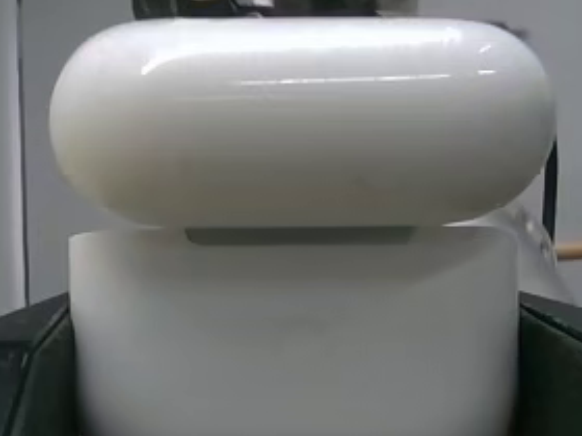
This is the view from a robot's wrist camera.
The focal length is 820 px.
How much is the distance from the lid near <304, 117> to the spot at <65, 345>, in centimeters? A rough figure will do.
The distance is about 4 centimeters.

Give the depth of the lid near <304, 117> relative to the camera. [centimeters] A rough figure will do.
It's about 8 centimeters away.

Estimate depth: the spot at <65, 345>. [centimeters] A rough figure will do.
9 centimeters.

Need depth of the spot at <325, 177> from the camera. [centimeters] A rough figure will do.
It's 8 centimeters away.

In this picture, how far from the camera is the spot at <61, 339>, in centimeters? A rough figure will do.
Around 8 centimeters.

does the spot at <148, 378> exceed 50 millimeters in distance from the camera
yep

